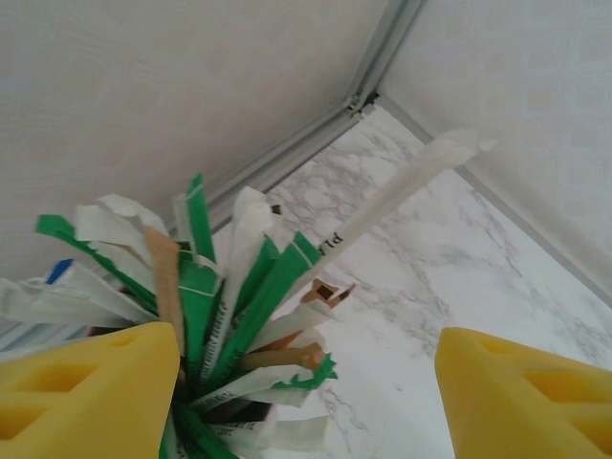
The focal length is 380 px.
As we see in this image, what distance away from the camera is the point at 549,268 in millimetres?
477

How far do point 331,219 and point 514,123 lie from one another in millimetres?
255

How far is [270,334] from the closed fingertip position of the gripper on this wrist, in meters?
0.098

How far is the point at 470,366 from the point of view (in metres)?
0.077

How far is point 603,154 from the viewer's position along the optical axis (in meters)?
0.403

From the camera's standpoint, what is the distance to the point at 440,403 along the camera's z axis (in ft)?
1.221

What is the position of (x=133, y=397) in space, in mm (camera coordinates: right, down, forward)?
(-34, 34, 73)

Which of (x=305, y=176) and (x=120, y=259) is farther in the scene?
(x=305, y=176)

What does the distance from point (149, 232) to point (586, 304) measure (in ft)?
1.766

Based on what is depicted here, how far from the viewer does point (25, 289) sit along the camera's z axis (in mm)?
143

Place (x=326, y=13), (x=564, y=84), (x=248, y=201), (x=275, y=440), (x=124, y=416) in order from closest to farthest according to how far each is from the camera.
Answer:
(x=124, y=416), (x=275, y=440), (x=248, y=201), (x=326, y=13), (x=564, y=84)

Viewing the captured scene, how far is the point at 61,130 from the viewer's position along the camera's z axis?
0.223 m

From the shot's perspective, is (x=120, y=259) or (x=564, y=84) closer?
(x=120, y=259)

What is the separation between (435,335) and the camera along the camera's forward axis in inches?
15.81

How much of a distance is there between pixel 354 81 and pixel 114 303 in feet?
1.539

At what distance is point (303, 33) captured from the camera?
0.347m

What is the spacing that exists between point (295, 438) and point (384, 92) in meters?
0.512

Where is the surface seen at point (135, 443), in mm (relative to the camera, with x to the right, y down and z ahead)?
(-34, 43, 74)

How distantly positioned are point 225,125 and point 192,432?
0.277 meters

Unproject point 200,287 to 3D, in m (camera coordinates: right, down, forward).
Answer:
(-0.040, 0.023, 0.144)

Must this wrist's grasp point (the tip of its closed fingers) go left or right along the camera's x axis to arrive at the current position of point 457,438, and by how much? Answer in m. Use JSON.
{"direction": "right", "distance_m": 0.033}

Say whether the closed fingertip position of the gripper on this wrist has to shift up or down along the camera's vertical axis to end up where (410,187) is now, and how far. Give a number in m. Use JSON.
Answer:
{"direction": "up", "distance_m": 0.044}

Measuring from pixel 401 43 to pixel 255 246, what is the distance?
440mm

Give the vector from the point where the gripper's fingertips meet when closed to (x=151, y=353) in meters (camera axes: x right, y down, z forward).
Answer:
(-0.034, -0.003, -0.015)

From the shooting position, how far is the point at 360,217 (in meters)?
0.145

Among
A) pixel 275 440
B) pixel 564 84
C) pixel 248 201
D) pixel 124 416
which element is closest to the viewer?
pixel 124 416

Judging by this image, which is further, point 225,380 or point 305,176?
point 305,176
